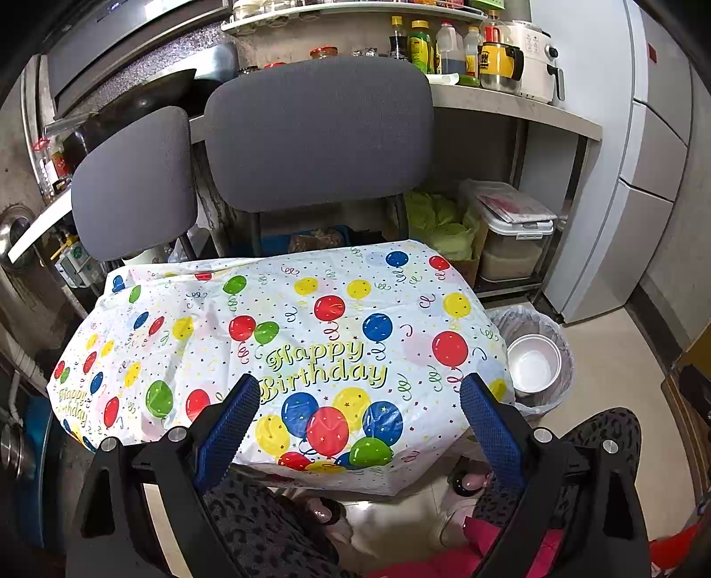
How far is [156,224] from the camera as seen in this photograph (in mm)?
411

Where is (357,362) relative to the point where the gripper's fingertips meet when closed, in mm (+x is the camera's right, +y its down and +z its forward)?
(0, 33, 177)

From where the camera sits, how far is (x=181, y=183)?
14.75 inches

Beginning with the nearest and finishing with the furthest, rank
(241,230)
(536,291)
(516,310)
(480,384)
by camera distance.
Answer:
(480,384) → (516,310) → (536,291) → (241,230)

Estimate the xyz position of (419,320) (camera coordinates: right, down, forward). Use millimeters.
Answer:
(78, 22, 341)

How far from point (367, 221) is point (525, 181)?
0.704 m

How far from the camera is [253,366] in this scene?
30.8cm

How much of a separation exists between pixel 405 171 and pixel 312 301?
0.270 metres

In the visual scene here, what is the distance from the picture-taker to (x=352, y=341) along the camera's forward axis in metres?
0.330

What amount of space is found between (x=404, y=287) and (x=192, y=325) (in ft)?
1.052

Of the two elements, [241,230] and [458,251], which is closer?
[458,251]

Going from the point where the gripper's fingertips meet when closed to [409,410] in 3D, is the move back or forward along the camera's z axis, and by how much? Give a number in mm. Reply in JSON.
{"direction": "forward", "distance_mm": 130}

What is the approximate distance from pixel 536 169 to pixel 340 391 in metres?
1.078

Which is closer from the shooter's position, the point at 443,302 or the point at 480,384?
the point at 480,384

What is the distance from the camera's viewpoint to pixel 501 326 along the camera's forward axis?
59.4cm

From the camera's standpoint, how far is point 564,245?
77.3 centimetres

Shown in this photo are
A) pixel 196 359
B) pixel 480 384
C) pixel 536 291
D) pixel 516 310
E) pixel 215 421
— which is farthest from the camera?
pixel 536 291

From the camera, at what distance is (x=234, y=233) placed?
1.029 m

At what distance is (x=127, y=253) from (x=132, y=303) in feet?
0.369

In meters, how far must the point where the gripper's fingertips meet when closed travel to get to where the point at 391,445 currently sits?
0.163

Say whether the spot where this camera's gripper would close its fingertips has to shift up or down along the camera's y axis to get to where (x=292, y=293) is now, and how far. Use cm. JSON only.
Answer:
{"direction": "up", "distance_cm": 4.9}

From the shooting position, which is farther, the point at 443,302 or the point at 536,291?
the point at 536,291

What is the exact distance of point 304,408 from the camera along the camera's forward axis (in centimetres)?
27.0

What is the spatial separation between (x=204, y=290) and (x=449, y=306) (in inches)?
15.86

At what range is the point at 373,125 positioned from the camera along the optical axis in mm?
377

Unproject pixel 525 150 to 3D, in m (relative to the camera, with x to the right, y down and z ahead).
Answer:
(0.684, -0.626, 0.832)

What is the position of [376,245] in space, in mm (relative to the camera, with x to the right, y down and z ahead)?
(34, -105, 490)
